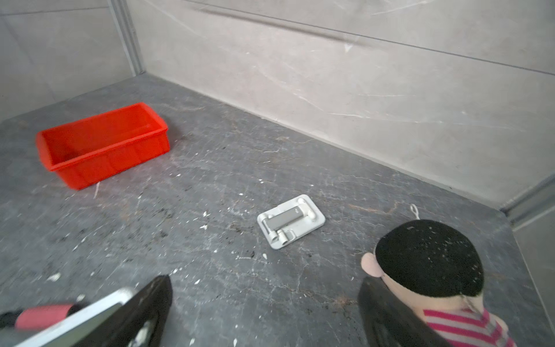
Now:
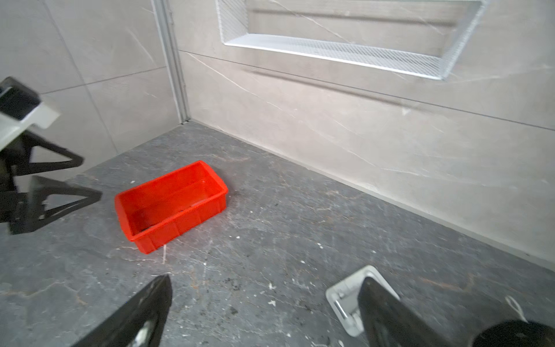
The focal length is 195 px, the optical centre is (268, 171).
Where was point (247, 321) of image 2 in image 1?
[175, 242]
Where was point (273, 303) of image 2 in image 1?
[205, 227]
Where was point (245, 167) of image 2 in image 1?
[197, 115]
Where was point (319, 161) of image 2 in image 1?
[274, 111]
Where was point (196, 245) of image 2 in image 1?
[133, 181]
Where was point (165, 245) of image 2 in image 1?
[98, 183]
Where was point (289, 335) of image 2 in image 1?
[215, 251]
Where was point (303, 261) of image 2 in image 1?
[241, 193]
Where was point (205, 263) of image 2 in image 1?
[139, 196]
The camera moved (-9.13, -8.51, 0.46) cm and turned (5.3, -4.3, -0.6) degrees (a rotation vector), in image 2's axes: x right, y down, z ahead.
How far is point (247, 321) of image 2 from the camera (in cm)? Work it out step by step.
In image 1: (175, 242)
Lens distortion: small, but non-square pixels can throw off triangulation
Estimated depth ~ 29.8 cm
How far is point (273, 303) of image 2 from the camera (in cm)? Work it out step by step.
In image 1: (205, 227)
Lens distortion: small, but non-square pixels can throw off triangulation
Estimated depth ~ 31.7 cm
